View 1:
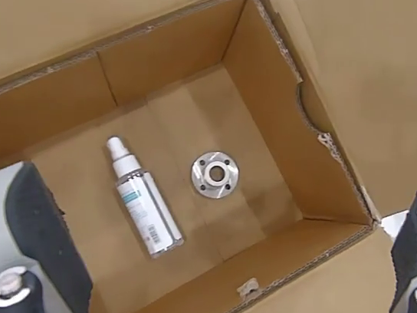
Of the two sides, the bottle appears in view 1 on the left.
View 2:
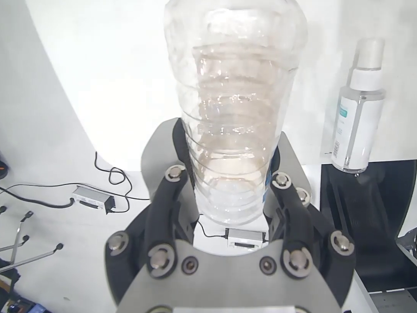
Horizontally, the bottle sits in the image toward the right.
